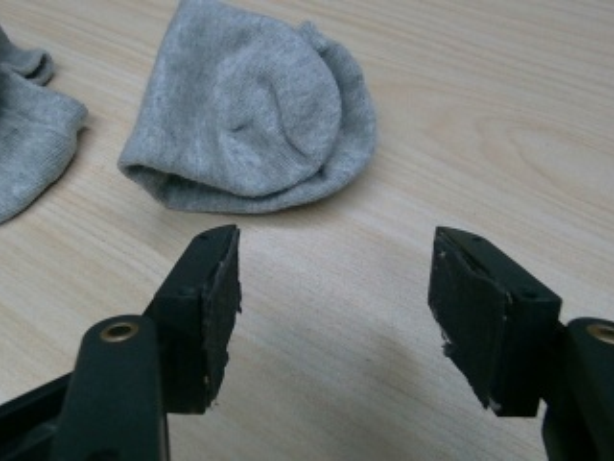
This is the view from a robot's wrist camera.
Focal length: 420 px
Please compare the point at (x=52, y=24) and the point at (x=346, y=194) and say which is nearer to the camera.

Of the point at (x=52, y=24) and the point at (x=346, y=194), the one in front from the camera's view is the point at (x=346, y=194).

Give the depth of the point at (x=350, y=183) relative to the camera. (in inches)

The point at (x=350, y=183) appears at a camera distance of 6.0 inches.

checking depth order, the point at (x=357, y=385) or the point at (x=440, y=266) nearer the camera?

Between the point at (x=357, y=385) and the point at (x=440, y=266), the lens is nearest to the point at (x=440, y=266).

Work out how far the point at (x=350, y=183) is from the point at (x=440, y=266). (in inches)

The estimated distance from the point at (x=440, y=266) to the point at (x=350, y=183) is 2.7 inches.

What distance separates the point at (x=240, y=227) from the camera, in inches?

The camera is separated from the point at (x=240, y=227) by 5.6 inches.

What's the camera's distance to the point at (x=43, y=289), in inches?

From the lens, the point at (x=43, y=289) is about 5.0 inches away.

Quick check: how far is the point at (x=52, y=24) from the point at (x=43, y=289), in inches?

The 3D distance between the point at (x=52, y=24) and the point at (x=43, y=289) comes to 5.7 inches.

